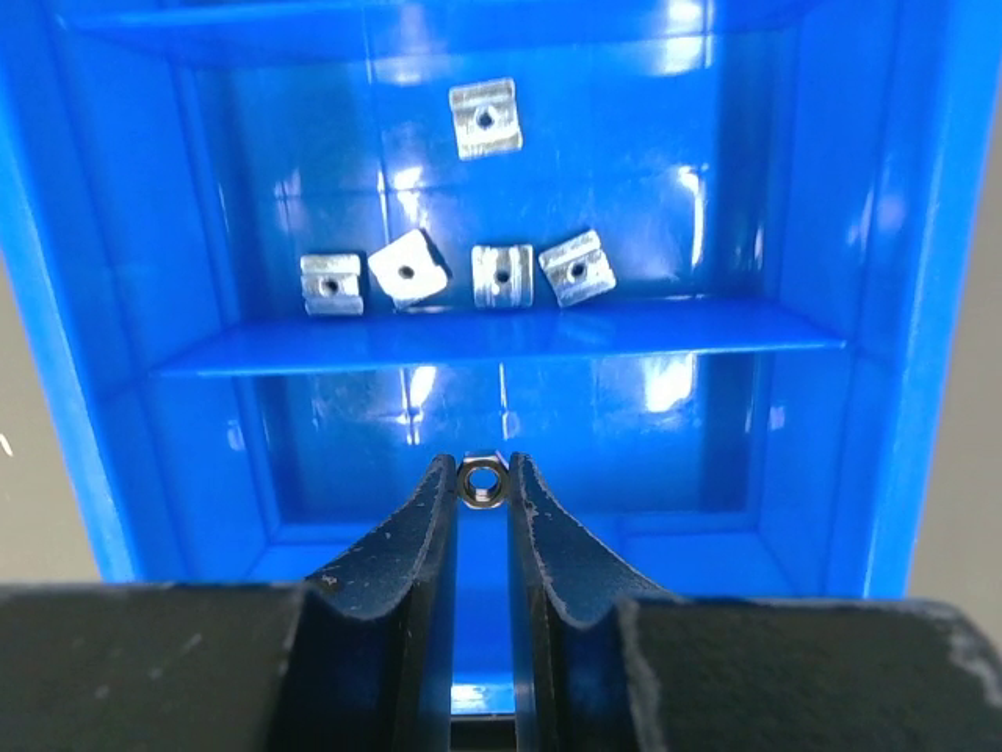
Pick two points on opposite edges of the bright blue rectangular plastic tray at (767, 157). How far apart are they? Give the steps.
Actual size ≈ 20.0 cm
Edges: (18, 298), (957, 298)
Size in pixels = 957 − 18 = 939 px
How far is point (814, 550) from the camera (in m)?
0.171
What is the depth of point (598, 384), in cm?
21.8
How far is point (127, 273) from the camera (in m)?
0.154
